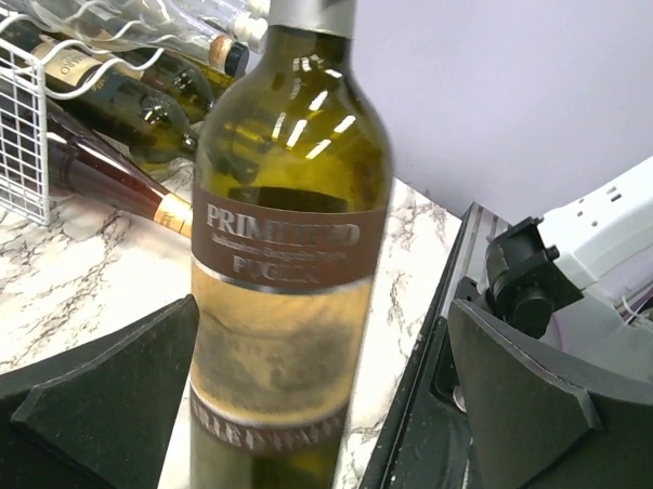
Moving the gripper 0.44 m ahead, are its fingertips carried past the wine bottle seen at (83, 164)?
[A] No [B] Yes
B
In image coordinates, is the end effector's position left of the rack seen at (26, 197)?
[A] No [B] Yes
A
Which way along the left-right axis of the frame is the wine bottle seen at (83, 164) from the hand?
[A] left [B] right
A
Would moving the gripper ahead by 0.08 m carry its fingertips past the rack seen at (26, 197)?
[A] No [B] Yes
A
